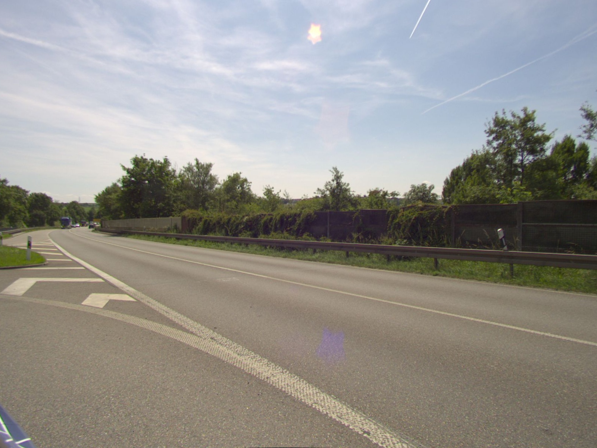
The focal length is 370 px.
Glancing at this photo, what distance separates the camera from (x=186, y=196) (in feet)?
163

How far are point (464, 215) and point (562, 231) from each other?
2.65m

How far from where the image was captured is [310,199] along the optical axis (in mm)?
29524

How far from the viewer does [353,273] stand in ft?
37.7

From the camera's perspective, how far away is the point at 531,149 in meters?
21.8

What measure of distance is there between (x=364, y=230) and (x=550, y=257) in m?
7.16

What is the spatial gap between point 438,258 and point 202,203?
40085 mm

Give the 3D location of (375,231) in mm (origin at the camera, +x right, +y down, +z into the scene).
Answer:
(3037, 287, 14898)

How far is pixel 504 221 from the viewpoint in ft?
36.3

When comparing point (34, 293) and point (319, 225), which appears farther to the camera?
point (319, 225)

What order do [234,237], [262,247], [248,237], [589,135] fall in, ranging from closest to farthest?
[589,135]
[262,247]
[248,237]
[234,237]

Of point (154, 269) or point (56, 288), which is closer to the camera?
point (56, 288)

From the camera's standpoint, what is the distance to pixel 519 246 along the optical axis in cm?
1069

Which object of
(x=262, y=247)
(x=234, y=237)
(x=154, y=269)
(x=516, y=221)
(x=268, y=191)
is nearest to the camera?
(x=516, y=221)

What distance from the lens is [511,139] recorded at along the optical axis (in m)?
21.3

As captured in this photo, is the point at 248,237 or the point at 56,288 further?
the point at 248,237

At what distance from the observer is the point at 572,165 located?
26.1 m

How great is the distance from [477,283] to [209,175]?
45969mm

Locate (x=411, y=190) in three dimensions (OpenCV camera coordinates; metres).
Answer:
(13.67, -3.98, 45.48)

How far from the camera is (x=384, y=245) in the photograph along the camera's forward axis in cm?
1363

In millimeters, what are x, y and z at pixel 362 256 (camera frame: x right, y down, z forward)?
(2461, 1216, 14460)

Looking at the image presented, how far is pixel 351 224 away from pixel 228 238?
10295 mm

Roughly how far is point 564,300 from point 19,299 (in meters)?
10.6
